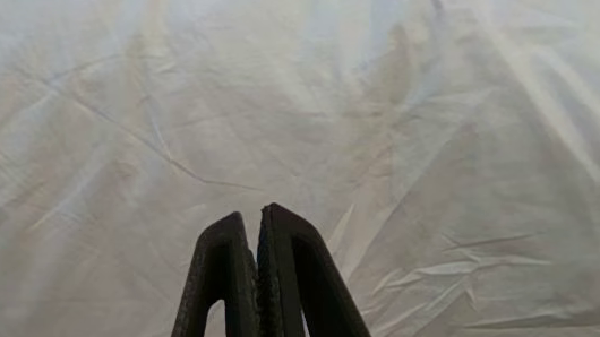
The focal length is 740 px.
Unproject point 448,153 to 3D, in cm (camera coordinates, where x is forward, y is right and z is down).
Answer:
(44.5, 8.3, -0.7)

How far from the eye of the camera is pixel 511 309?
47.5cm

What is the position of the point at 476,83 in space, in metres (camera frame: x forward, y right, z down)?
(0.437, 0.095, -0.045)

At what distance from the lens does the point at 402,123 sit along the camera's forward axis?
1.454ft

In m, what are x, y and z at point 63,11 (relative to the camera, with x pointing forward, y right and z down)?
(0.440, -0.140, -0.093)

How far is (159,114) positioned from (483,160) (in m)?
0.188

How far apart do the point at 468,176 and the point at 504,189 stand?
2.1 cm

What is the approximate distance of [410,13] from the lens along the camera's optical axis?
443 millimetres

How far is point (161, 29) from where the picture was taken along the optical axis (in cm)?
44.2

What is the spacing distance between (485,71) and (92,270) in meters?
0.259

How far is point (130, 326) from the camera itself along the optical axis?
0.465 metres

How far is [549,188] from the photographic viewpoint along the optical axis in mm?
441

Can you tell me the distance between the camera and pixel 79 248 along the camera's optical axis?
17.79 inches

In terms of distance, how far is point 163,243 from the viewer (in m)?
0.452

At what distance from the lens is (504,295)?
1.546 ft
